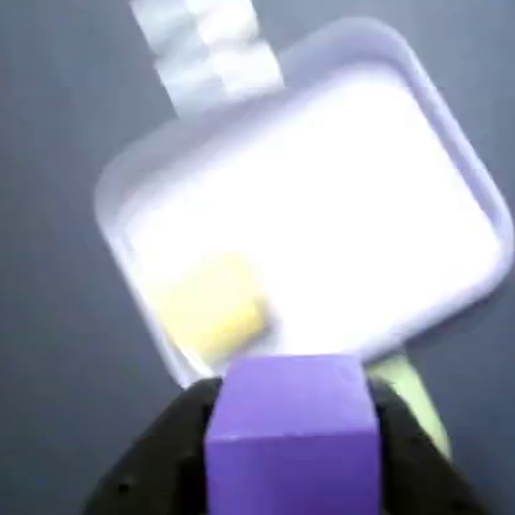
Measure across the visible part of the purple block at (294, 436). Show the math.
Real size ≈ 3.1 cm
Edges: (205, 436), (381, 436)
Size in the image = 381 - 205 = 176 px
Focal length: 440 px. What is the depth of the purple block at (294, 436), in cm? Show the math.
Distance from the camera = focal length * real size / size in the image = 440 * 3.1 / 176 = 7.8 cm
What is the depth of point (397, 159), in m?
0.164
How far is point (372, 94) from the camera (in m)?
0.165
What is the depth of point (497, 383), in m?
0.159
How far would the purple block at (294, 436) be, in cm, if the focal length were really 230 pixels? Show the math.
Distance from the camera = focal length * real size / size in the image = 230 * 3.1 / 176 = 4.1 cm
